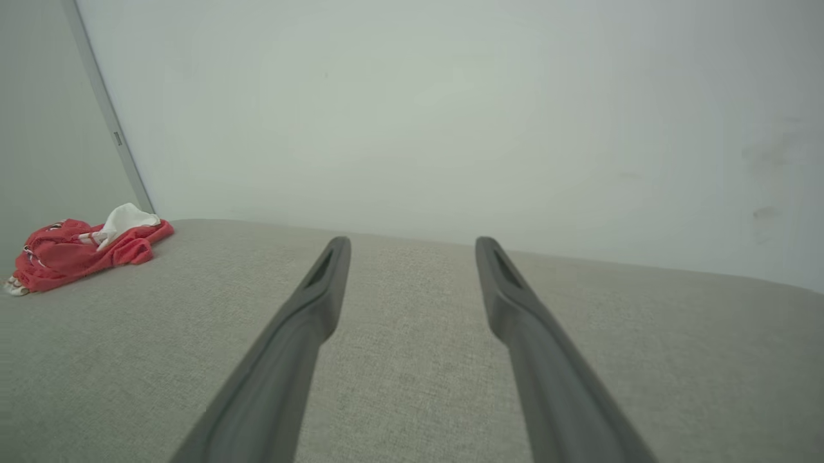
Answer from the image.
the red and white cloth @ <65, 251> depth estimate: 39.6 centimeters.
